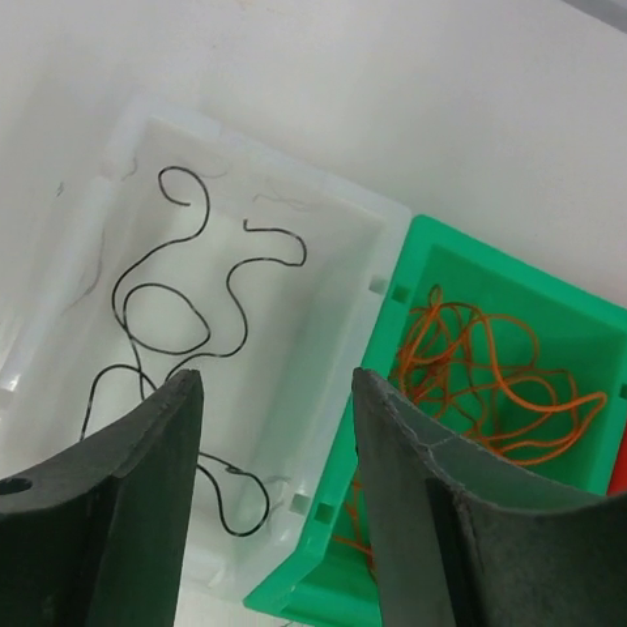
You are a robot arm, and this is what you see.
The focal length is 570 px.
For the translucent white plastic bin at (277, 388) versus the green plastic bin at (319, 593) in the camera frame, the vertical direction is up.
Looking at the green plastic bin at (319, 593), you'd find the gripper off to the left in this shot.
